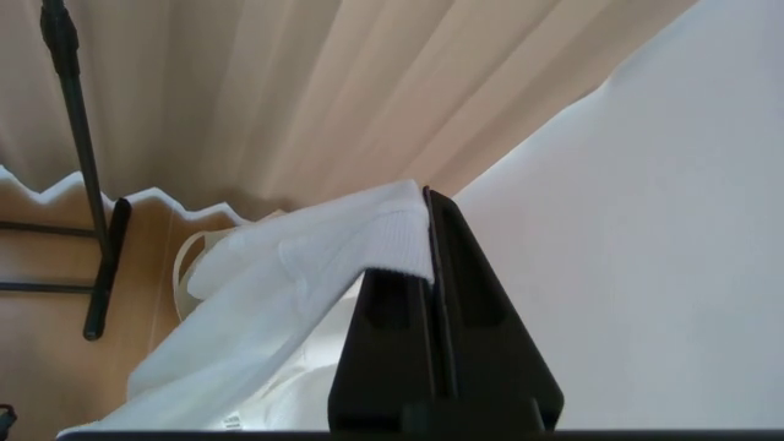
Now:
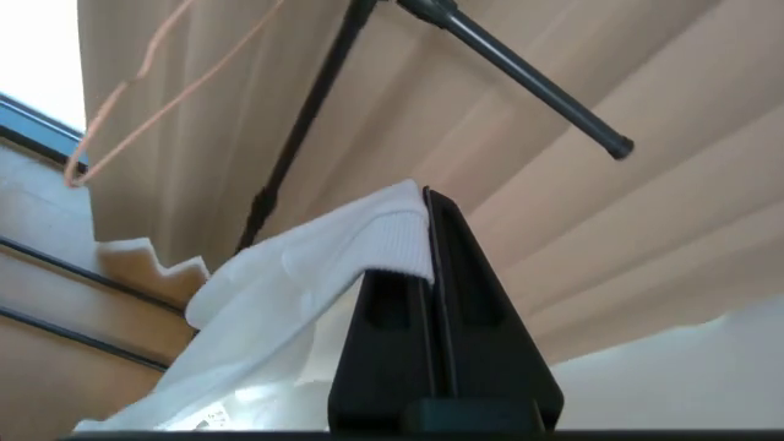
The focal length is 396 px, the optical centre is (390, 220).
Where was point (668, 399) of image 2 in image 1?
[566, 174]
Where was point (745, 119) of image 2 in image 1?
out of view
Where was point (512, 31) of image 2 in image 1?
out of view
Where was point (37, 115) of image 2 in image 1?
out of view
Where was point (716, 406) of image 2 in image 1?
[604, 163]
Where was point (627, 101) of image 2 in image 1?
out of view
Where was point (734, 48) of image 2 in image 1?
out of view
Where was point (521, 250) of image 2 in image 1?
[386, 51]
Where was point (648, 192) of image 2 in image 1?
out of view
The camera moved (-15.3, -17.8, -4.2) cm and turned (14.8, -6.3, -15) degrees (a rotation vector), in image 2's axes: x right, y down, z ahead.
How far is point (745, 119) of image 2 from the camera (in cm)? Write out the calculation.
Match in image 1: out of view, so can't triangulate
Estimated depth ≈ 57.7 cm
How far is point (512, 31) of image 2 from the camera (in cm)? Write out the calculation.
Match in image 1: out of view, so can't triangulate
Estimated depth ≈ 56.5 cm
